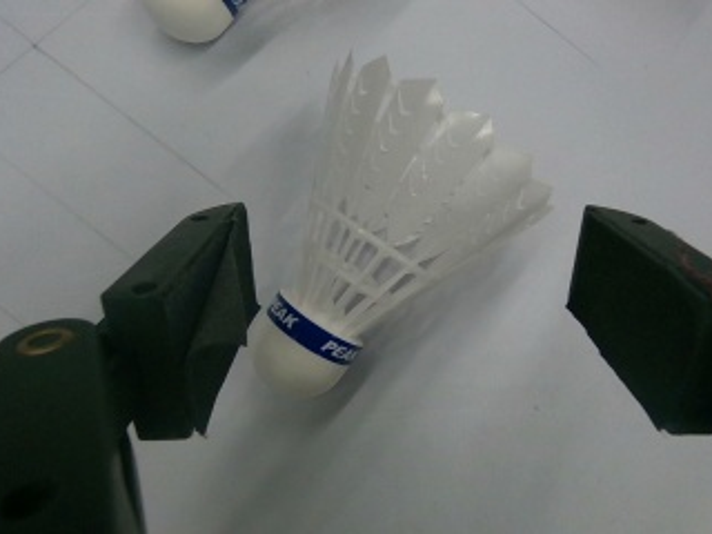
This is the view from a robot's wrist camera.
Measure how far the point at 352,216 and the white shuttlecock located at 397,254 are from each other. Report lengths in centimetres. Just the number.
1.3

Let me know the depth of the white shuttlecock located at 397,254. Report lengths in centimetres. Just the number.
10.6

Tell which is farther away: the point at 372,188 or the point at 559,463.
point at 559,463

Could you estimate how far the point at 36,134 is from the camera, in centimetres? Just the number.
13.9

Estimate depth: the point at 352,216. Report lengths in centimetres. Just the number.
10.6

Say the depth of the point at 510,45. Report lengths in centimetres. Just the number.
16.0

